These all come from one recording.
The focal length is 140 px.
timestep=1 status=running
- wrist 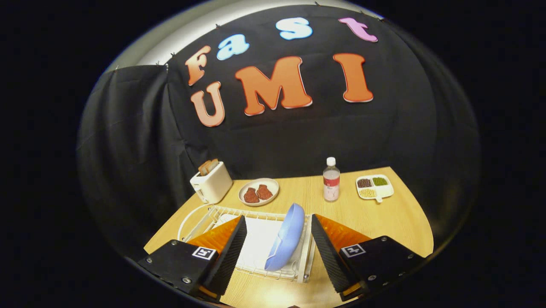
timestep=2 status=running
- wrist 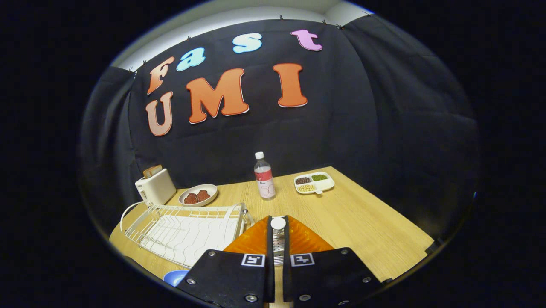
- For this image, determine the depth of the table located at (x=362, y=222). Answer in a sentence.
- The table located at (x=362, y=222) is at a depth of 27.3 centimeters.
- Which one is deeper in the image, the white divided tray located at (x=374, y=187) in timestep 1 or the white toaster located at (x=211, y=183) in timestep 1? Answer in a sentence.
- Out of the white toaster located at (x=211, y=183) in timestep 1 and the white divided tray located at (x=374, y=187) in timestep 1, the one further from the camera is the white toaster.
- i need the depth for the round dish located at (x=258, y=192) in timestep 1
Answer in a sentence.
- Along the camera's viewing axis, the round dish located at (x=258, y=192) in timestep 1 is 61.5 centimeters out.
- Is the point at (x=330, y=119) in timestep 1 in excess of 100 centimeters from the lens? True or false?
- false
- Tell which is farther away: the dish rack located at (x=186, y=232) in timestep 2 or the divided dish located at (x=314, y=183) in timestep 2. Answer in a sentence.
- Between the divided dish located at (x=314, y=183) in timestep 2 and the dish rack located at (x=186, y=232) in timestep 2, the one that lies farther from the camera is the divided dish.
